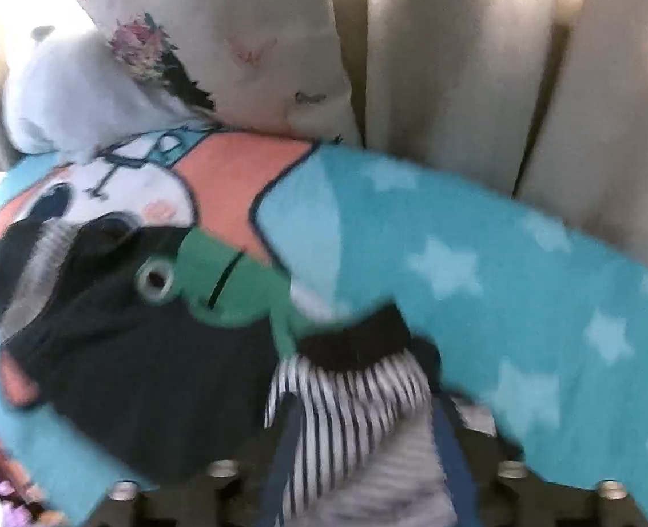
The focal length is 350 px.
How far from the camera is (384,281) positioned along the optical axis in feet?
0.748

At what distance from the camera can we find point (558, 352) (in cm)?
18.6

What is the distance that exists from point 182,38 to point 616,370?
0.426 meters

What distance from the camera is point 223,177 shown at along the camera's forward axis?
11.97 inches

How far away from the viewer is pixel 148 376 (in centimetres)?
17.5

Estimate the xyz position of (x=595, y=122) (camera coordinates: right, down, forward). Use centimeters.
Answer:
(21.5, -12.7, 20.8)

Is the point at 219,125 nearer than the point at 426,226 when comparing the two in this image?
No

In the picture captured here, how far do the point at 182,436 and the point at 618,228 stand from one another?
1.318 ft

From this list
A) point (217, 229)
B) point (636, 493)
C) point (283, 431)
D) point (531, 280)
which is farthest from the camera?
point (217, 229)

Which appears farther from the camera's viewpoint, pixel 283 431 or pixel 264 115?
pixel 264 115

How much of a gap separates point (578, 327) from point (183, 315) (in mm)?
264

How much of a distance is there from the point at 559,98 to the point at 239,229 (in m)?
0.277

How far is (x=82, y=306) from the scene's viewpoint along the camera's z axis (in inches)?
7.85

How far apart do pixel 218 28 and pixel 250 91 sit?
7.5 centimetres

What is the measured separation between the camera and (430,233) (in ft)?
0.822

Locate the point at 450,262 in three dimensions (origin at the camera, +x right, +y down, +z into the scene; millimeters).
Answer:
(88, -2, 235)

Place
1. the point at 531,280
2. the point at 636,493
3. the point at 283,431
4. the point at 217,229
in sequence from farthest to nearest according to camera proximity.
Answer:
the point at 217,229
the point at 531,280
the point at 636,493
the point at 283,431

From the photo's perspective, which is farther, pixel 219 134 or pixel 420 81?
pixel 219 134

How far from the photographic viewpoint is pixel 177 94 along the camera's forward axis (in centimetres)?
33.2

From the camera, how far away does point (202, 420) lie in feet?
0.517

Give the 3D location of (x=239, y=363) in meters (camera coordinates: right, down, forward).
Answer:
(-0.046, 0.052, 0.179)

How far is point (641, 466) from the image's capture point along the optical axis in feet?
0.414

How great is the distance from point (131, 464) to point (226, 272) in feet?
0.421
